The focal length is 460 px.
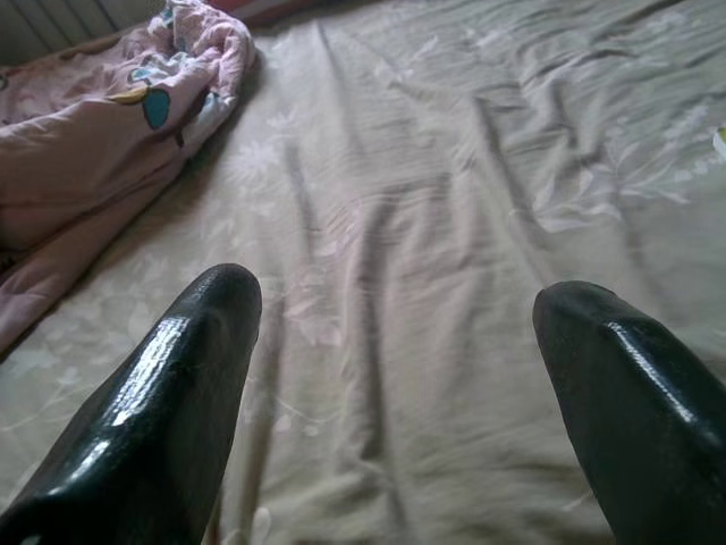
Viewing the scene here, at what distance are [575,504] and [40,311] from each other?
0.51 metres

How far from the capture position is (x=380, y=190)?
461 millimetres

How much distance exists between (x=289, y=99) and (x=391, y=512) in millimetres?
581

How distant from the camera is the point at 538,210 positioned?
381 mm

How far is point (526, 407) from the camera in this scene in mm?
272

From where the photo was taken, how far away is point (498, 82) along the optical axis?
0.55m

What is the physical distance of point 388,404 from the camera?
0.30 meters

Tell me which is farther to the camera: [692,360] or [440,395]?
[440,395]

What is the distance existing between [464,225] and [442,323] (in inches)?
4.20

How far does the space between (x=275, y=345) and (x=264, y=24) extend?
2.649 feet

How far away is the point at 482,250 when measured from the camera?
369mm

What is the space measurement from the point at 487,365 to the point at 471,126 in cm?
29.5

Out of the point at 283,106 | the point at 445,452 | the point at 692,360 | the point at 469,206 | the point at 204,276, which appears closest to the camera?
the point at 692,360

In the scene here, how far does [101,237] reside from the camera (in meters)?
0.52

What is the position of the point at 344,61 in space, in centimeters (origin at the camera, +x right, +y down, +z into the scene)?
(-2.9, -32.8, 69.7)

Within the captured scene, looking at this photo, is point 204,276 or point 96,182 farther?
point 96,182

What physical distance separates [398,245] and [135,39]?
91.4 cm

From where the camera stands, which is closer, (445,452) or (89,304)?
(445,452)

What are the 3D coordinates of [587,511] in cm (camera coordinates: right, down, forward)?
(11.6, 12.3, 23.1)

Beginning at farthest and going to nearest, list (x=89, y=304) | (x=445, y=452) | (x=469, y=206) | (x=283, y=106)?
(x=283, y=106), (x=89, y=304), (x=469, y=206), (x=445, y=452)

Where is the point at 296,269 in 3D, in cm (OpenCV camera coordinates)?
(-6.0, -0.3, 41.3)

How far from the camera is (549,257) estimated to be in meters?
0.34

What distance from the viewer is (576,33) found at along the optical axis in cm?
57.5
